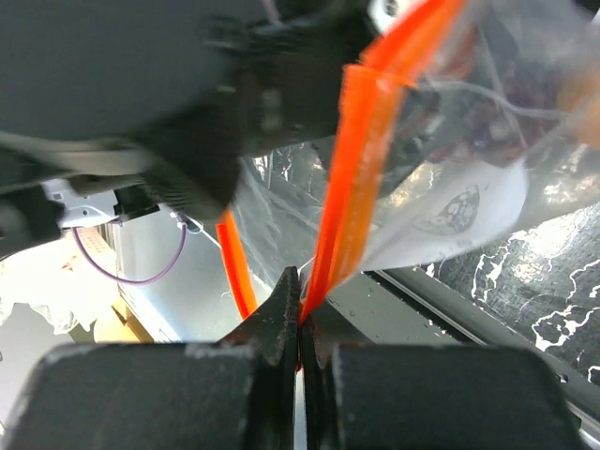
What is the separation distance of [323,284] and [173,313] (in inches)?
29.26

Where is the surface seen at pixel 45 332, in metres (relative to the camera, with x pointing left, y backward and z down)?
(0.637, -0.894, 0.255)

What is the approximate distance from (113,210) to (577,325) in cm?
50.4

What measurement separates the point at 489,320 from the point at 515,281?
0.152 feet

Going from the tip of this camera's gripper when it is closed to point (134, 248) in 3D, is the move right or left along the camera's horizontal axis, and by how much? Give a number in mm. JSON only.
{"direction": "left", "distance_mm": 374}

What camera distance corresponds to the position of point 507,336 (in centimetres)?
31.7

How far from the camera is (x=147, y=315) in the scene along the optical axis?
89.5 centimetres

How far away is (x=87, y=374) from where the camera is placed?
0.107 feet

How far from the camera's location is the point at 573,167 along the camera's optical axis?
9.63 inches

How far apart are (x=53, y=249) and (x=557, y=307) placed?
2.932 ft

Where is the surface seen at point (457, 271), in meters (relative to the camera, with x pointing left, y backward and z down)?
(-0.138, -0.327, 0.038)

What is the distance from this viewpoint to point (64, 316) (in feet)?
2.857

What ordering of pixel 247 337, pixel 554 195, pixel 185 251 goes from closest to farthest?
pixel 247 337 → pixel 554 195 → pixel 185 251

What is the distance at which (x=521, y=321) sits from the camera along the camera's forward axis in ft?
0.997

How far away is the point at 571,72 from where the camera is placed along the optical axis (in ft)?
0.754

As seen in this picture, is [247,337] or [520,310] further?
[520,310]

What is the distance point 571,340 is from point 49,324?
41.44 inches

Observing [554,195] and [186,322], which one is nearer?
[554,195]

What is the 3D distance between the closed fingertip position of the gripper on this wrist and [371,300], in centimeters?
27.1

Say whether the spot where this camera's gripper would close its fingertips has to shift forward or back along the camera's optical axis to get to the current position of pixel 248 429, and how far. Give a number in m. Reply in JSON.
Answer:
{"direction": "back", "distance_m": 0.113}

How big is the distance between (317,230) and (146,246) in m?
0.478

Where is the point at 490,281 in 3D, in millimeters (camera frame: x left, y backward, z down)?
(-159, -311, 45)

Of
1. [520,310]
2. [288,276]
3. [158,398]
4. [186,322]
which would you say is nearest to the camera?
[158,398]

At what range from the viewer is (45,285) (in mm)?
812

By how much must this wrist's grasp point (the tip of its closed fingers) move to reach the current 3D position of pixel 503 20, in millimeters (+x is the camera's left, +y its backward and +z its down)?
(-127, -78, -150)

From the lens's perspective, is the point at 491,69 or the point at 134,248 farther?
the point at 134,248

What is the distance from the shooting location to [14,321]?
86.1cm
